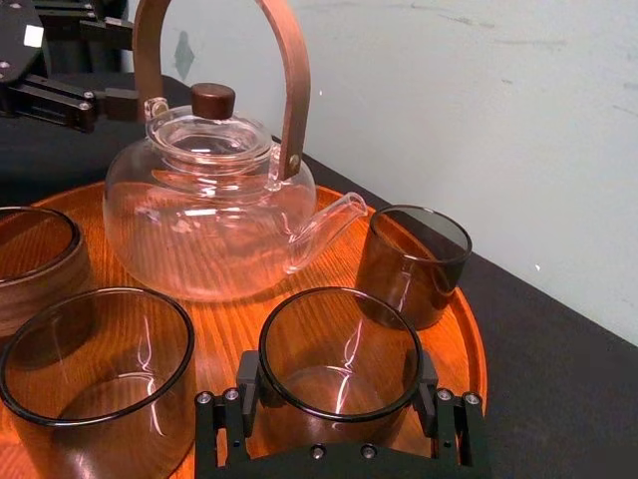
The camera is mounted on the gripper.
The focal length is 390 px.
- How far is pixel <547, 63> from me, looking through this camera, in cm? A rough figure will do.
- About 29 cm
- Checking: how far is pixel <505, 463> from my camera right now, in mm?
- About 199 mm
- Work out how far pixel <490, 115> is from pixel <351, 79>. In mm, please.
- About 165 mm
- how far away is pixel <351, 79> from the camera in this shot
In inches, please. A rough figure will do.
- About 17 in
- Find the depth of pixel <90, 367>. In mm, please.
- About 188 mm
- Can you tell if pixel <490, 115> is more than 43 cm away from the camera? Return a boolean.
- False
